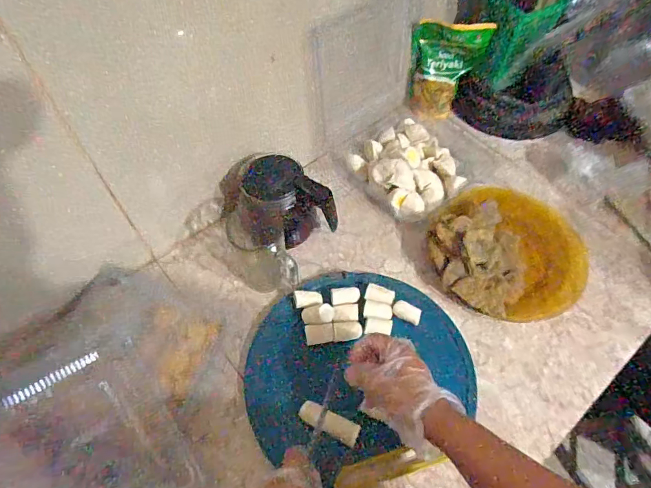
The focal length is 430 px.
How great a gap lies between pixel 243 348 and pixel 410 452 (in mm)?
265

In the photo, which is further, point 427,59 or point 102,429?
point 427,59

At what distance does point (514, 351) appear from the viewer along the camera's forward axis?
62.7 centimetres

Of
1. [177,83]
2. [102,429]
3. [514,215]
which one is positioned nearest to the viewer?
[102,429]

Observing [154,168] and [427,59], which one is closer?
[154,168]

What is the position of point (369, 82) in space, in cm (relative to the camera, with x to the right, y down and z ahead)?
(7.8, -28.9, 77.6)

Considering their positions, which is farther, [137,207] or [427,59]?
[427,59]

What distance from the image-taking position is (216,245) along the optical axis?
2.336 feet

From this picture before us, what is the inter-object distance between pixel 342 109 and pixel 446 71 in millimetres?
221

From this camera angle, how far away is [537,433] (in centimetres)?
57.3

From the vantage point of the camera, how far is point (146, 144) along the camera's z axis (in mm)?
660

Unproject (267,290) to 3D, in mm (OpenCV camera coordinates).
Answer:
(-89, 71, 669)

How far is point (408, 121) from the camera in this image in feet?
2.759

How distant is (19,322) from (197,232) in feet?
0.890

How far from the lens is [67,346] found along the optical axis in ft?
1.995

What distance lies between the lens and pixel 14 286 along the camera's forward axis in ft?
1.834

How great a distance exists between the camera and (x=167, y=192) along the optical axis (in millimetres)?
691

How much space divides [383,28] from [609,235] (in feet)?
1.697

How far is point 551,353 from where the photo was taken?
62.9 cm

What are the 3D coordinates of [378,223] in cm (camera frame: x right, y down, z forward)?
(8.9, -3.6, 73.9)

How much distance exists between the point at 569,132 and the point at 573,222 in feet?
0.590

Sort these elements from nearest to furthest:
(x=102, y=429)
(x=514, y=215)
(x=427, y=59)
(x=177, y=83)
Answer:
(x=102, y=429)
(x=177, y=83)
(x=514, y=215)
(x=427, y=59)

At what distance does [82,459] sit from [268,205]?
0.402 m
